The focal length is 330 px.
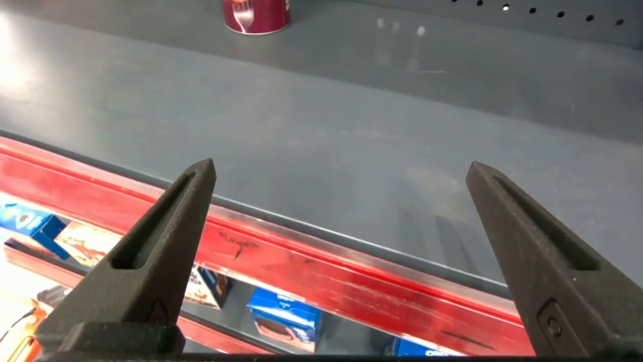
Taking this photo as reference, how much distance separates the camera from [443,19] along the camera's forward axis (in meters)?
0.38

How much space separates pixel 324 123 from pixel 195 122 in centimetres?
10.2

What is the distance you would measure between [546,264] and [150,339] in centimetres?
9.0

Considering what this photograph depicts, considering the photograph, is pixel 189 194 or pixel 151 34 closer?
pixel 189 194

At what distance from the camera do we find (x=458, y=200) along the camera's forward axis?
0.717ft

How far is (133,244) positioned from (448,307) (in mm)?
162

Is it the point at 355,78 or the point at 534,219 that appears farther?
the point at 355,78

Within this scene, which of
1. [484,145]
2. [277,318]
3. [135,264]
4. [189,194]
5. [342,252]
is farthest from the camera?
[277,318]

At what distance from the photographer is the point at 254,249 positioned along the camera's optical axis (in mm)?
205

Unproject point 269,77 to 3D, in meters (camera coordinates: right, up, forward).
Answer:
(-0.045, 0.096, 0.301)

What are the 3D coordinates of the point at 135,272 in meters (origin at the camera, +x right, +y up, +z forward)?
(-0.041, -0.020, 0.073)

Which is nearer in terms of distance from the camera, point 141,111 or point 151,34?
point 141,111

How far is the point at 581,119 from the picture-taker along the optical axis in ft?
0.91

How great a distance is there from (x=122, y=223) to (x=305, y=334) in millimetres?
315

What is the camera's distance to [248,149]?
0.798 feet

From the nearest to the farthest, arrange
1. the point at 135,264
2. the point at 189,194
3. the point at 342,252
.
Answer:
the point at 135,264 → the point at 189,194 → the point at 342,252

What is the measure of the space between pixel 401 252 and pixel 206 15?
1.108 feet

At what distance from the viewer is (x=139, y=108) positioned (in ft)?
0.89

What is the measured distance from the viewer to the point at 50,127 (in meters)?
0.25

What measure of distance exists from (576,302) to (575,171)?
0.22 m

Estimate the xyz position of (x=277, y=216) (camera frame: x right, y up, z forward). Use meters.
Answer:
(-0.026, -0.022, 0.207)

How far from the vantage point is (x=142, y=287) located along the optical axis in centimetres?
7.0

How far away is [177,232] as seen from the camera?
0.295ft
